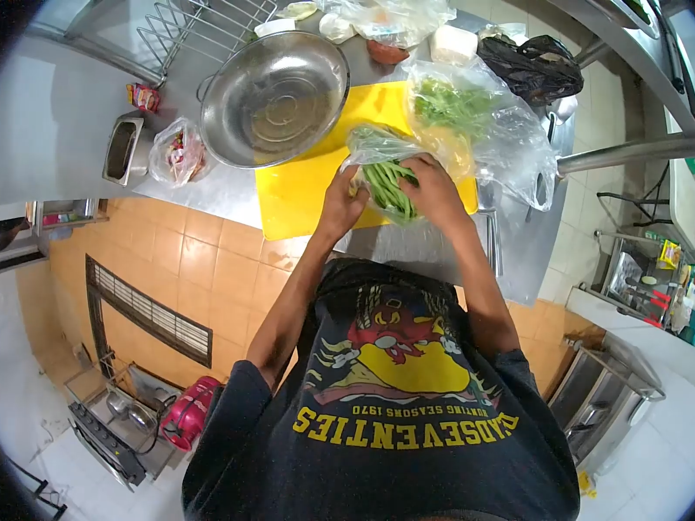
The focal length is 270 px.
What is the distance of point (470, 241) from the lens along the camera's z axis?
349 mm

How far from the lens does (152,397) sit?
176.3 centimetres

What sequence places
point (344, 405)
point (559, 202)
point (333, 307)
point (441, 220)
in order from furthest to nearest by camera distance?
point (559, 202), point (333, 307), point (441, 220), point (344, 405)

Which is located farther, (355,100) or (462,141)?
(355,100)

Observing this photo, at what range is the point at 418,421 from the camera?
0.20 m

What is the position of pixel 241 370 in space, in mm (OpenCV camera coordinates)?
(-134, 137, 296)

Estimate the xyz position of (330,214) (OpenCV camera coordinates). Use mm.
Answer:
(-27, -71, 407)

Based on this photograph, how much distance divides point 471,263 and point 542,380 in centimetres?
179.8

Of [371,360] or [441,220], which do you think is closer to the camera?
[371,360]

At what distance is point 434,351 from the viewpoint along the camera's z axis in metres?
0.31

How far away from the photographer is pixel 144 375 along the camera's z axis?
175.8 centimetres

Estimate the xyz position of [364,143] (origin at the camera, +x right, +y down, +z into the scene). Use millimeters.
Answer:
(27, -195, 416)

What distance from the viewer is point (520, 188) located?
17.36 inches

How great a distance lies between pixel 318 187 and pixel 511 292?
47.6 centimetres

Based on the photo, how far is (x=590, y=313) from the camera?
1059 mm

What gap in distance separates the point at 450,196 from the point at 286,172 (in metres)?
0.33

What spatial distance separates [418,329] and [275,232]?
1.116 ft

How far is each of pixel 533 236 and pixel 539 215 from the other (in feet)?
0.16

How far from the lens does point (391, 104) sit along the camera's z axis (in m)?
0.47

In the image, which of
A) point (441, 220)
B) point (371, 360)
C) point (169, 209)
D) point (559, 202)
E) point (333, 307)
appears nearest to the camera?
point (371, 360)

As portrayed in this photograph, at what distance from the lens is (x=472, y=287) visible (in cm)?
34.7

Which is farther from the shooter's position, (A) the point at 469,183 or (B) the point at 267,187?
(B) the point at 267,187

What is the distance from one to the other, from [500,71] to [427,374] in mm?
571
